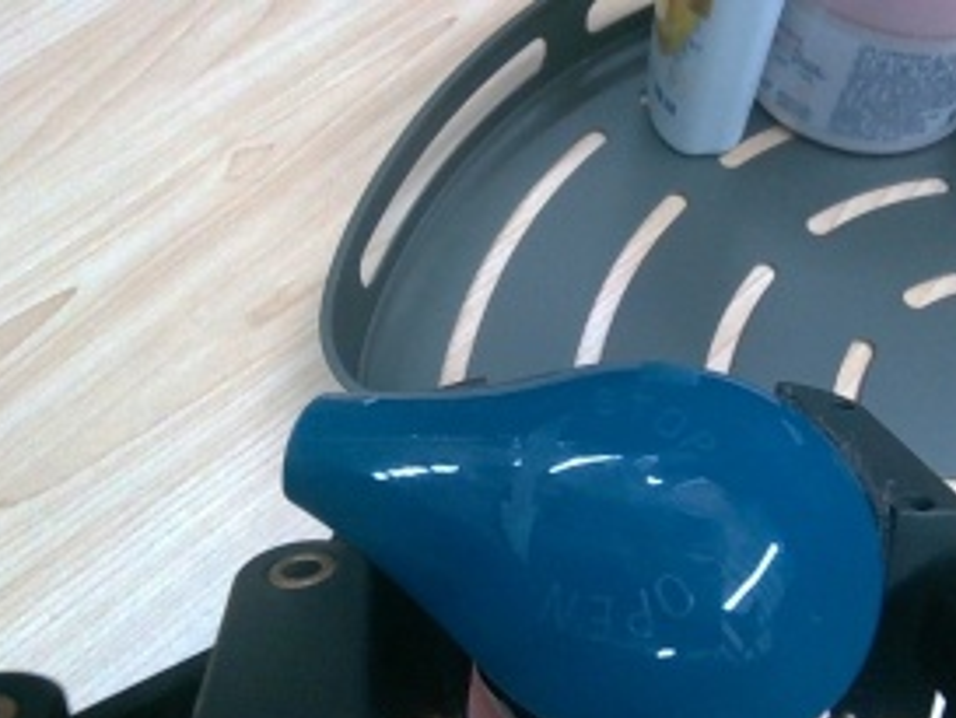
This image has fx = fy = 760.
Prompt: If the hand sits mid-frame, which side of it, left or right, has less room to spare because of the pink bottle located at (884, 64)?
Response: right

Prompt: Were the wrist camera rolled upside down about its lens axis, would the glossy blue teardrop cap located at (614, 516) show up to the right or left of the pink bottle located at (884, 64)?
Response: right

